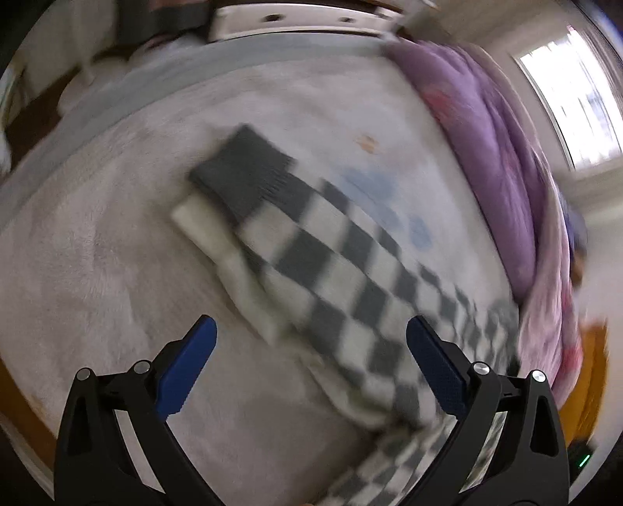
Q1. Tell me whether the spot at [340, 339] is closer to the camera than the spot at [421, 138]. True or false?
A1. true

Q2. Depth to the spot at [461, 252], please.
A2. 413 mm

Q3. Report the point-to-point distance between the spot at [194, 274] and the spot at [380, 110].
A3. 396 mm

Q4. depth from camera for the spot at [380, 110]
A4. 366 mm

Q5. Work out which of the spot at [415, 153] and the spot at [194, 274] is closer to the camera.
A5. the spot at [194, 274]

